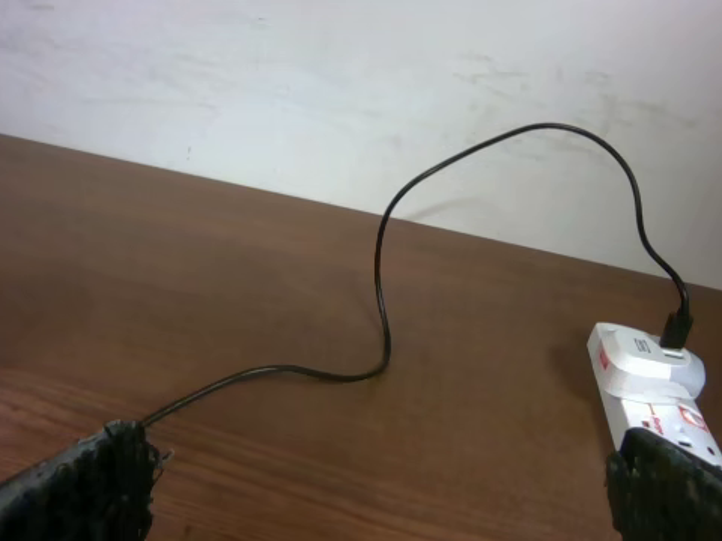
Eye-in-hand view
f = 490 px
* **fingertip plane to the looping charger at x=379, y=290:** 35.1 centimeters.
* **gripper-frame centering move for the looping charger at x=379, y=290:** Left by 0.9 centimeters / down by 14.5 centimeters.
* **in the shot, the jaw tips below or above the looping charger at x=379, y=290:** Below.
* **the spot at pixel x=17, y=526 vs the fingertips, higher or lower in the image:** Lower.
